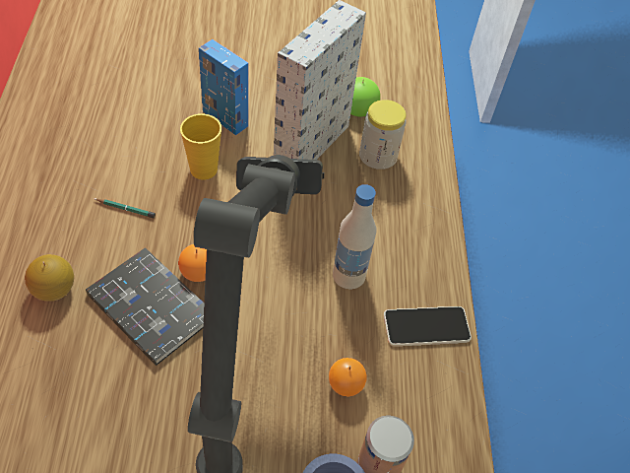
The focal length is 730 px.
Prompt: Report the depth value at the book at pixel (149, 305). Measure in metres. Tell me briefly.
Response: Roughly 1.22m.

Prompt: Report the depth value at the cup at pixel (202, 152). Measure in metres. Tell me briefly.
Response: Roughly 1.34m.

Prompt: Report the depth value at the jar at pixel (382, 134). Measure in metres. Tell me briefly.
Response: Roughly 1.38m.

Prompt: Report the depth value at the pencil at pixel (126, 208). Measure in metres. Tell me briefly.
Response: Roughly 1.35m.

